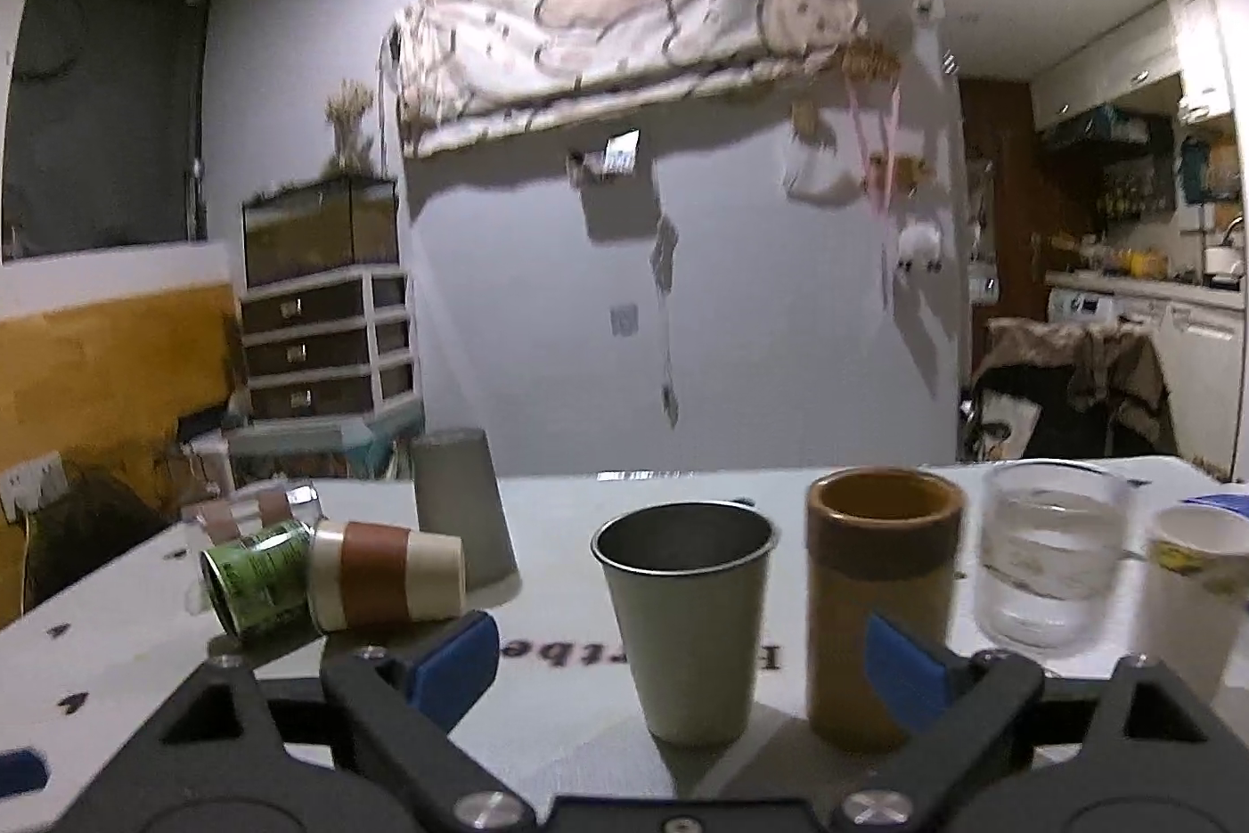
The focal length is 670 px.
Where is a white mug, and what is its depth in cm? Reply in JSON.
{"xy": [1206, 554], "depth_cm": 22.3}
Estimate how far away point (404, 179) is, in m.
1.25
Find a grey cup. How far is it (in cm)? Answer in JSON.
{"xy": [453, 477], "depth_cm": 47.4}
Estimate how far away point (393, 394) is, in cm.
125.3
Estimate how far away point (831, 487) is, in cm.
30.4
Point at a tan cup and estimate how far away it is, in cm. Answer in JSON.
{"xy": [885, 530], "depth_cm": 25.3}
